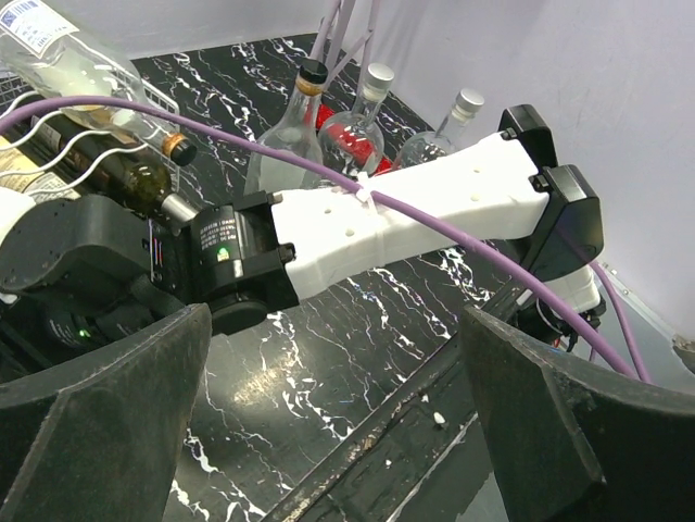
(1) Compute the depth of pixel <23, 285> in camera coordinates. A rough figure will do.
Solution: approx. 22 centimetres
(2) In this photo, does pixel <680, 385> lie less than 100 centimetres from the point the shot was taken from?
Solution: yes
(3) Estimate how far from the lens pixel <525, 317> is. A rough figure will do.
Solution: approx. 64 centimetres
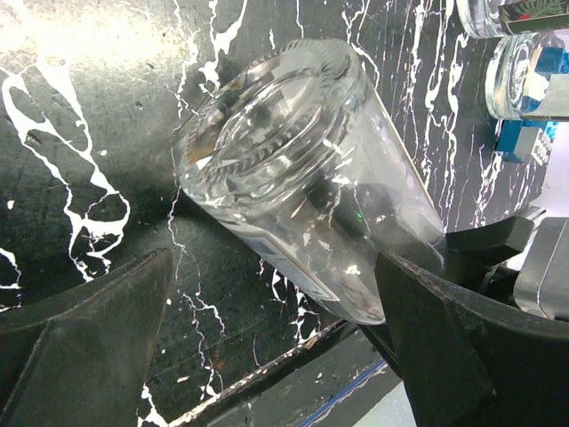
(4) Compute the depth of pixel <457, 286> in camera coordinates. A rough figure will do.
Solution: approx. 10 centimetres
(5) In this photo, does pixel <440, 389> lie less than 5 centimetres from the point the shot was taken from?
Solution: no
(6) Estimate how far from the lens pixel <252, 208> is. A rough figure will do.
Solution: approx. 13 centimetres
